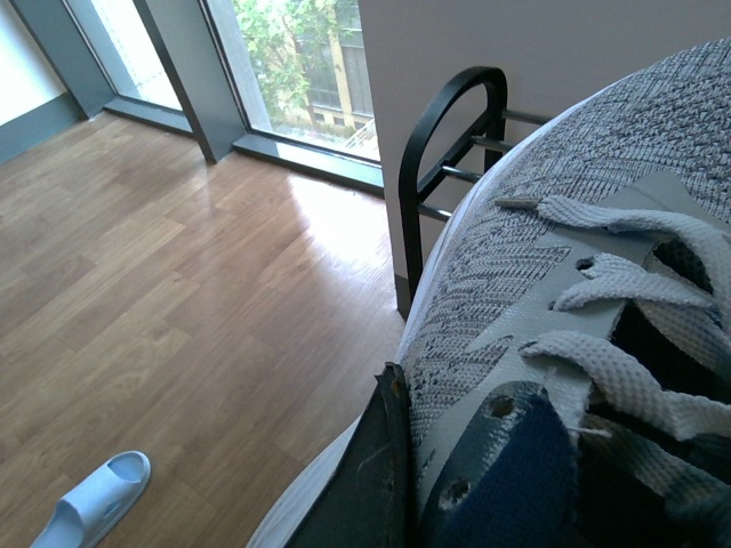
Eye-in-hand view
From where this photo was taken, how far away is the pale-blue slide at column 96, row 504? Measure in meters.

0.798 meters.

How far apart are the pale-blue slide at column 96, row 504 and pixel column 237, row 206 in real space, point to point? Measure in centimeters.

97.8 centimeters.

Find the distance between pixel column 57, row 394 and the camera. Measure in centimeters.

105.6 centimeters.

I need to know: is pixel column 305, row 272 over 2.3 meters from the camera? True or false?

False.

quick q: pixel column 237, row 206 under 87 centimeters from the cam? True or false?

False.

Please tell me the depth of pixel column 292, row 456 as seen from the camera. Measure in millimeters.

880 millimeters.

